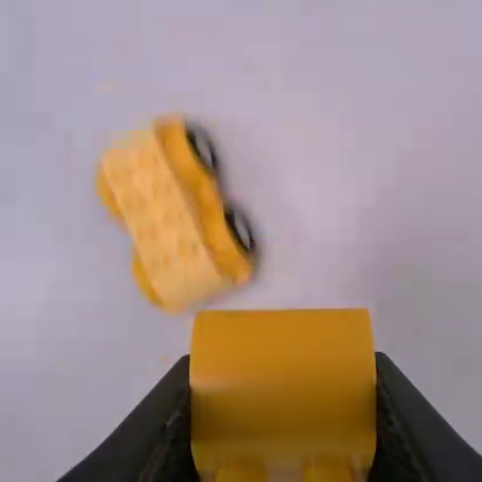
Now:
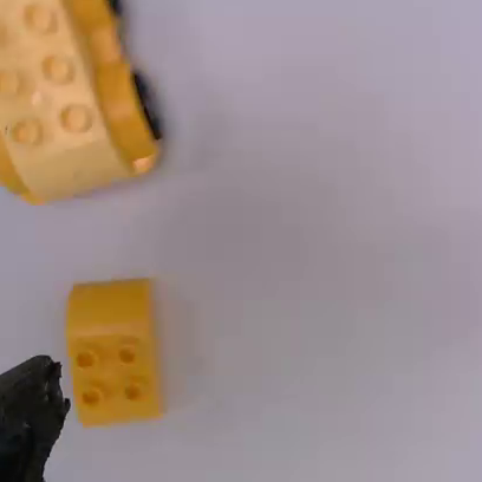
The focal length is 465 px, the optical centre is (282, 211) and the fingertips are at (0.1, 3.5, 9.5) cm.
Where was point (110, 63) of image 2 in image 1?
[209, 208]
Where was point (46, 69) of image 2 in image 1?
[167, 220]
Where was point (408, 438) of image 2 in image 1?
out of view
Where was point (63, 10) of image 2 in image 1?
[174, 180]
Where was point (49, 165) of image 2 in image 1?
[173, 283]
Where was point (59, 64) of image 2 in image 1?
[174, 215]
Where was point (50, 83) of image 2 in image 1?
[169, 229]
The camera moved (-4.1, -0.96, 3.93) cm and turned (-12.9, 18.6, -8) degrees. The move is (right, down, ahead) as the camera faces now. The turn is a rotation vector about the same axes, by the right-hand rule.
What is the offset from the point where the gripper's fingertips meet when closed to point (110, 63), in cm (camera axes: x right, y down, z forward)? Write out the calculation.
Same point in image 1: (209, 208)
Lens distortion: small
With the camera's turn undone = (209, 208) rotated by (12.9, -18.6, 8) degrees = (44, 71)
Parallax in x = 44 - 110 = -66 px
Pixels from centre = 44 - 282 = -238 px
Depth = (focal length * move right - pixels from centre * move ahead) / parallax = (465 * (-4.1) - (-238) * 3.93) / (-66) = (-1906.5 - (-935.34)) / (-66) = -971.16 / (-66) = 14.7 cm
Right of the camera = (x - centre x) * depth / focal length = (110 - 282) * 14.7 / 465 = -5.4 cm
Down from the camera = (y - centre y) * depth / focal length = (63 - 211) * 14.7 / 465 = -4.7 cm
From the fingertips = (right, down, depth) - fingertips = (-5.4, -4.7, 14.7) - (0.1, 3.5, 9.5) = (-5.5, -8.2, 5.2) cm
Would closing now pinch that exact spot? no
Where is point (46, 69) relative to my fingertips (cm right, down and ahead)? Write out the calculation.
Same point in image 1: (167, 220)
Lens distortion: small
With the camera's turn undone = (167, 220) rotated by (12.9, -18.6, 8) degrees = (-12, 75)
Parallax in x = -12 - 46 = -58 px
Pixels from centre = -12 - 282 = -294 px
Depth = (focal length * move right - pixels from centre * move ahead) / parallax = (465 * (-4.1) - (-294) * 3.93) / (-58) = (-1906.5 - (-1155.42)) / (-58) = -751.08 / (-58) = 12.9 cm
Right of the camera = (x - centre x) * depth / focal length = (46 - 282) * 12.9 / 465 = -6.5 cm
Down from the camera = (y - centre y) * depth / focal length = (69 - 211) * 12.9 / 465 = -3.9 cm
From the fingertips = (right, down, depth) - fingertips = (-6.5, -3.9, 12.9) - (0.1, 3.5, 9.5) = (-6.6, -7.4, 3.4) cm
Would closing now pinch that exact spot? no
